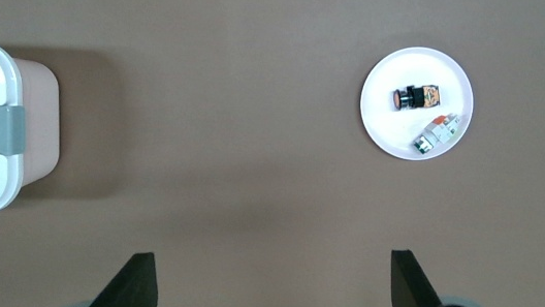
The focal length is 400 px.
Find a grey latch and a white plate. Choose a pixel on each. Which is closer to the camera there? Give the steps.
Grey latch: at (9, 119), depth ≈ 51.8 cm
White plate: at (392, 127), depth ≈ 66.9 cm
Compare the depths: 51.8 < 66.9
Closer to the camera: grey latch
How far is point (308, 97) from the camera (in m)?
0.673
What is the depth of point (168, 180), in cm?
68.5
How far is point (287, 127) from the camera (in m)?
0.677
